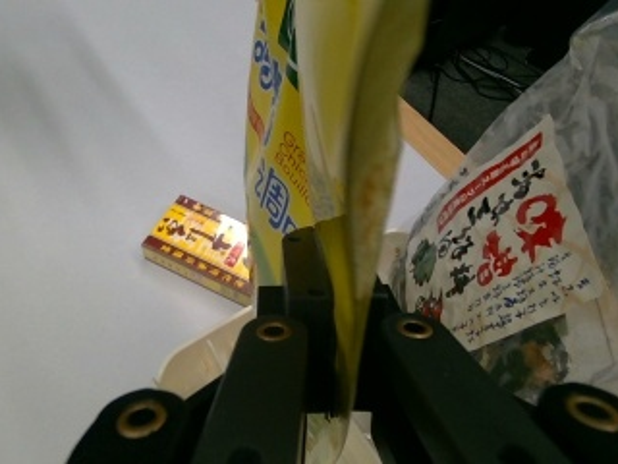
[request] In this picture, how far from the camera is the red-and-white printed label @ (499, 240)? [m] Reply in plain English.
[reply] 0.205m.
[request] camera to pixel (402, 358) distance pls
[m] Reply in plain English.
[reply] Somewhere near 0.066m.
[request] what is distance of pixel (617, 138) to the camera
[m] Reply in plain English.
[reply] It's roughly 0.164m from the lens.
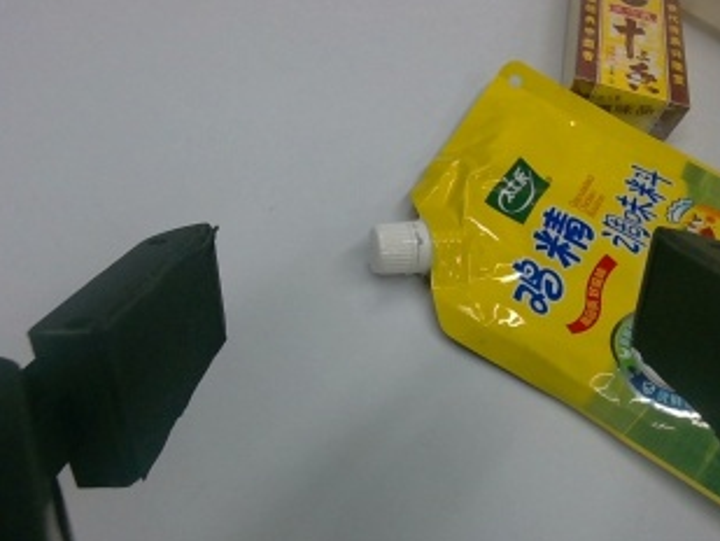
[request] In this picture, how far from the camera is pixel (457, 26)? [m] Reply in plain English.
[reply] 0.294m.
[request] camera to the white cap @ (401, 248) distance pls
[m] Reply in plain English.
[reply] Somewhere near 0.191m.
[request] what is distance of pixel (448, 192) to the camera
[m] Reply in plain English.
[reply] It's roughly 0.213m from the lens.
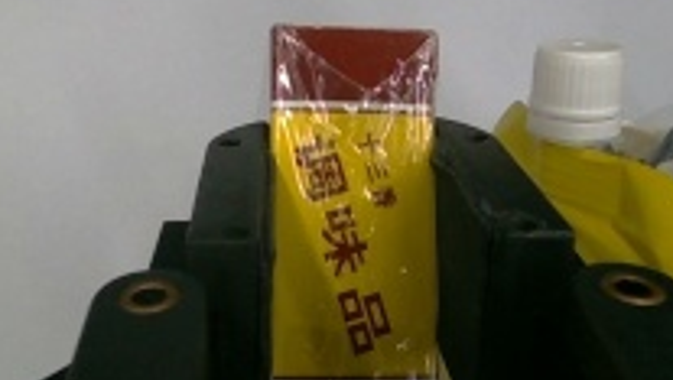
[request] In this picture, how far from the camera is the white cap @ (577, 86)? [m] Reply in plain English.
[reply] 0.159m.
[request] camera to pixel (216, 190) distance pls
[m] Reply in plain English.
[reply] Somewhere near 0.086m.
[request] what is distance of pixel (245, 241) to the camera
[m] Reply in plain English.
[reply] It's roughly 0.075m from the lens.
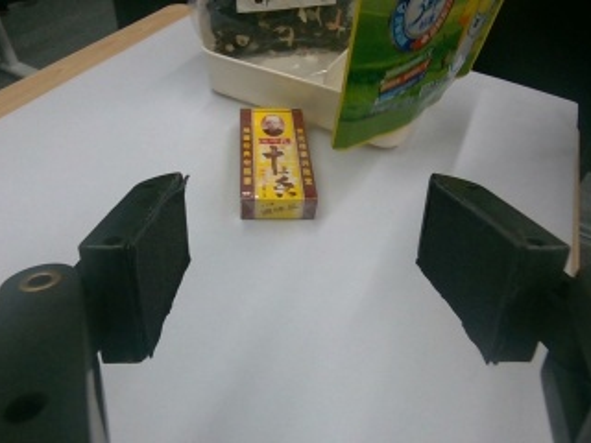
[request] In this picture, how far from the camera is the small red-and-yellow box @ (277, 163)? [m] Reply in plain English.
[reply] 0.327m.
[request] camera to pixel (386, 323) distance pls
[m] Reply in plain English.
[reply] Somewhere near 0.266m.
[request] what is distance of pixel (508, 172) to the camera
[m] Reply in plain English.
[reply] It's roughly 0.385m from the lens.
